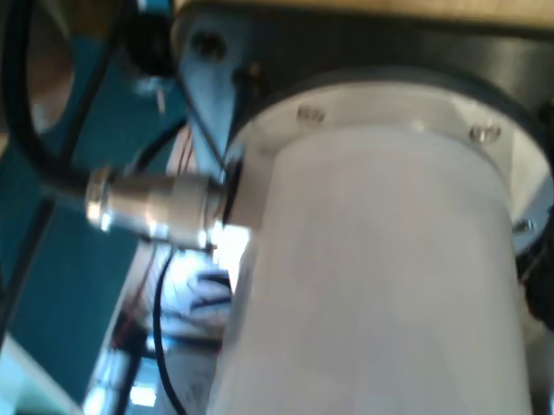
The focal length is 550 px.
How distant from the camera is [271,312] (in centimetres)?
14.5

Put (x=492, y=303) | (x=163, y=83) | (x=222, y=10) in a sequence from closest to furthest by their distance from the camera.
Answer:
(x=492, y=303)
(x=222, y=10)
(x=163, y=83)

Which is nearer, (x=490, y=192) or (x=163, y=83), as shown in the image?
(x=490, y=192)

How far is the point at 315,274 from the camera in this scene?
0.144 meters

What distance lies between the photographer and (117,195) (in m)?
0.192

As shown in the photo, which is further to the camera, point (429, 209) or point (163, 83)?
point (163, 83)

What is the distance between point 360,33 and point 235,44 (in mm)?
40

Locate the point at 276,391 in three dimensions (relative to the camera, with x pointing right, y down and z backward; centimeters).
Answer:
(0.0, 4.3, -13.0)

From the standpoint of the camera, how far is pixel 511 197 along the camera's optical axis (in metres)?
0.197

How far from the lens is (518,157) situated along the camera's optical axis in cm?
18.1

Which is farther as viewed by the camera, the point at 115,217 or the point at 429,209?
the point at 115,217

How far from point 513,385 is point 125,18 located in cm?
15.9

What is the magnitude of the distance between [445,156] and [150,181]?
0.098 meters

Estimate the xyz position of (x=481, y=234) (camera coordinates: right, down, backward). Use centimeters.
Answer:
(5.7, 0.8, -15.6)

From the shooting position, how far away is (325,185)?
16.1cm

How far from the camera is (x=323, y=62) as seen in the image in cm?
16.8

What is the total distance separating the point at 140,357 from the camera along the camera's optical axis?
2554 mm

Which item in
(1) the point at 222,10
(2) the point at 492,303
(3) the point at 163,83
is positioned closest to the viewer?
(2) the point at 492,303

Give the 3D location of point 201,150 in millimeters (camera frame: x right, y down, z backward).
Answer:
(-30, -23, -223)

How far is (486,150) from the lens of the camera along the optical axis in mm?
178

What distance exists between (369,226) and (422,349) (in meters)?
0.035

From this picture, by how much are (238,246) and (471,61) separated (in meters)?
0.091
